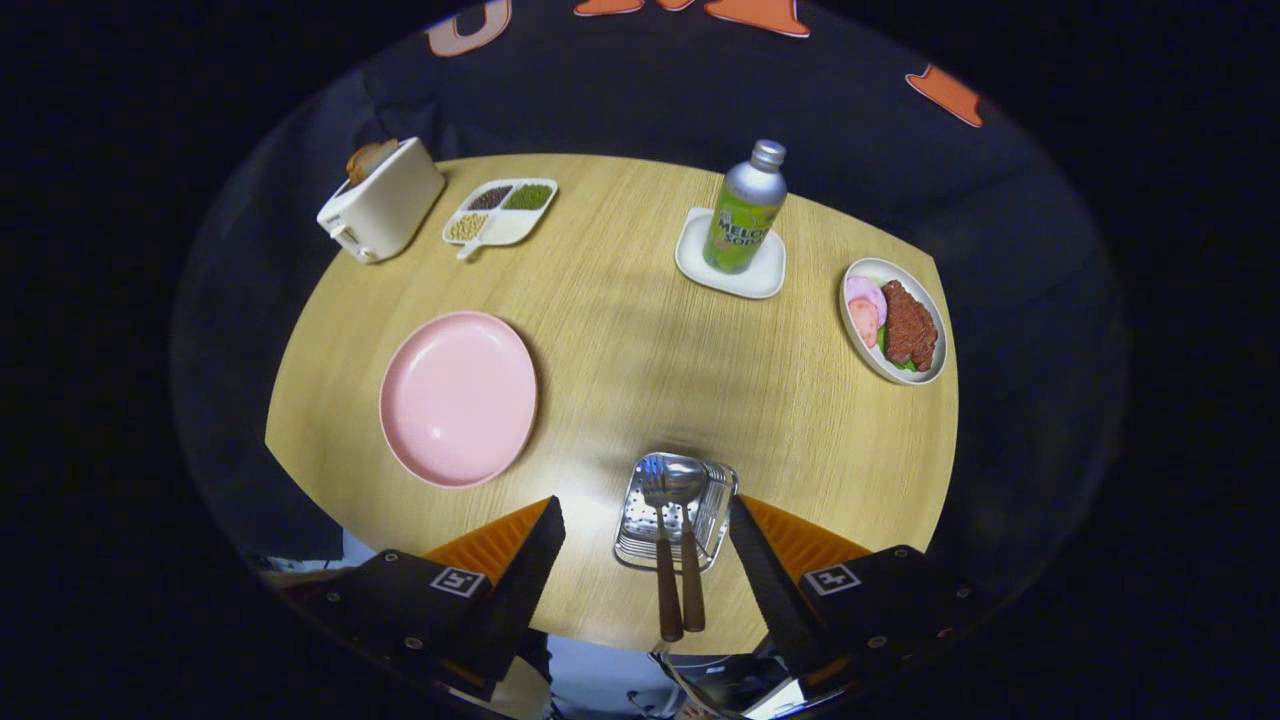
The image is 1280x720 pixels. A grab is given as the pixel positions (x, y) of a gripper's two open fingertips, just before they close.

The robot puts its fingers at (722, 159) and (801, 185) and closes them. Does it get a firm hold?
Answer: Yes

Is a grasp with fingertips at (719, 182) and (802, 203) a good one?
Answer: No

